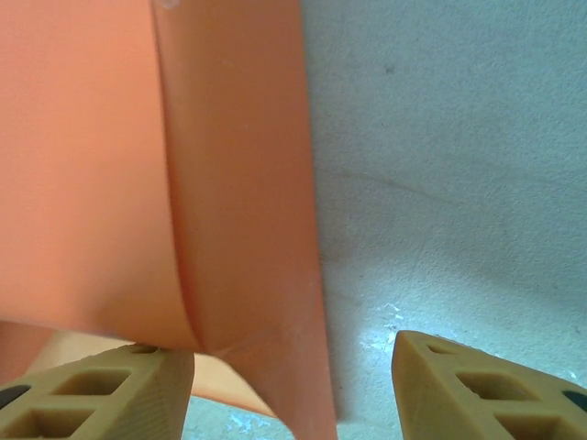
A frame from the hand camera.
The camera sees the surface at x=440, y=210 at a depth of 11 cm.
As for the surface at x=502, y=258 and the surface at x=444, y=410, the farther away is the surface at x=502, y=258.
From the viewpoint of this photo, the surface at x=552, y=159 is 10 cm away.
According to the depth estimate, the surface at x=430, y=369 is 7 cm from the camera.
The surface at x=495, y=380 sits 7 cm from the camera.
